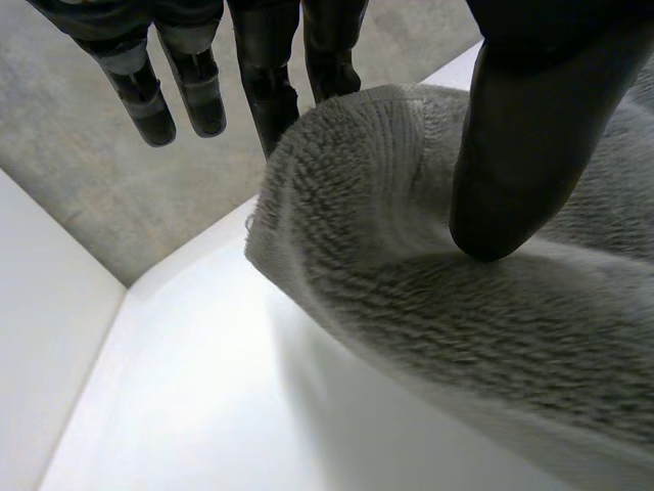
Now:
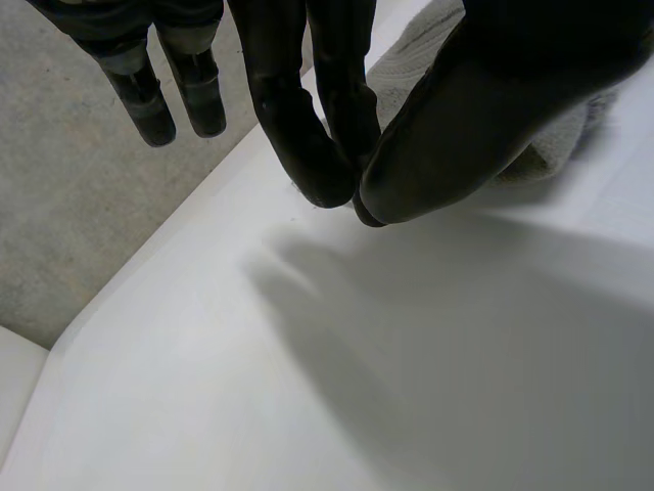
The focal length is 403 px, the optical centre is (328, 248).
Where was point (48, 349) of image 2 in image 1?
[127, 287]
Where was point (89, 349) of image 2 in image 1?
[165, 304]
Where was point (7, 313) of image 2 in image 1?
[103, 251]
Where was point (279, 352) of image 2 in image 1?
[312, 368]
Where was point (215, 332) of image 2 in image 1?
[269, 334]
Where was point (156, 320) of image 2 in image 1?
[224, 303]
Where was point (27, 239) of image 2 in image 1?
[130, 197]
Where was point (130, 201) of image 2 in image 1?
[216, 182]
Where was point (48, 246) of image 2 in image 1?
[145, 205]
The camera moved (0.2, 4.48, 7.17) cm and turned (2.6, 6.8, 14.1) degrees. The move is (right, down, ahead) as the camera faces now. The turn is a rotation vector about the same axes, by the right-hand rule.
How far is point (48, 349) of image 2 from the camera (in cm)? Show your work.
Match in image 1: (127, 287)
Lens distortion: small
Corrected for the turn = (127, 287) rotated by (-2.6, -6.8, -14.1) degrees = (81, 367)
Disparity in x = 81 - 48 = 33 px
Pixels from centre = 81 - 328 = -247 px
Depth = (focal length × move right - pixels from centre × move ahead) / disparity = (403 × 0.2 - (-247) × 7.17) / 33 = (80.6 - (-1770.99)) / 33 = 1851.59 / 33 = 56.1 cm
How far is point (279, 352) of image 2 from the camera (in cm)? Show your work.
Match in image 1: (312, 368)
Lens distortion: small
Corrected for the turn = (312, 368) rotated by (-2.6, -6.8, -14.1) degrees = (296, 395)
Disparity in y = 395 - 352 = 43 px
Pixels from centre = 395 - 248 = 147 px
Depth = (focal length × move down - pixels from centre × move ahead) / disparity = (403 × 4.48 - 147 × 7.17) / 43 = (1805.44 - 1053.99) / 43 = 751.45 / 43 = 17.5 cm
